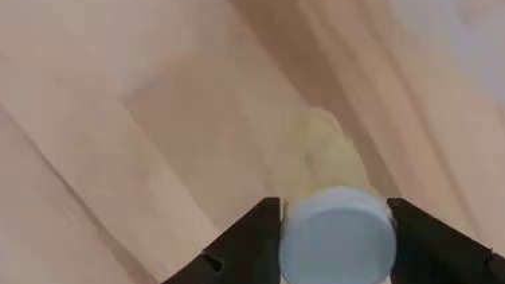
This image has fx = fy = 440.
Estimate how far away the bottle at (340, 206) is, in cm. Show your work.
Real span ≈ 2.4 cm
Edges: (285, 201), (390, 211)
Span in pixels = √((390 - 285)² + (211 - 201)²) = 105 px
Depth = focal length · real span / span in pixels = 440 · 2.4 / 105 = 10.1 cm
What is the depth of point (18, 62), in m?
0.20
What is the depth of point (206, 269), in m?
0.07
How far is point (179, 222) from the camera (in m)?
0.23
